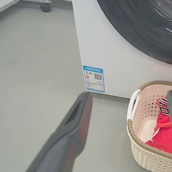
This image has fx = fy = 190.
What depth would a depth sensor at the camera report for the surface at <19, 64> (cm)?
72.9 centimetres from the camera.
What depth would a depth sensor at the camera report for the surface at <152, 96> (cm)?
45.7 centimetres from the camera.
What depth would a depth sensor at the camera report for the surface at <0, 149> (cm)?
53.1 centimetres from the camera.
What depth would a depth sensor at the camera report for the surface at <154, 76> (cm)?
45.2 centimetres from the camera.
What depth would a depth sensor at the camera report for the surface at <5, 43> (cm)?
80.2 centimetres from the camera.
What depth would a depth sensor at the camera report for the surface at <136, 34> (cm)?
37.5 centimetres from the camera.
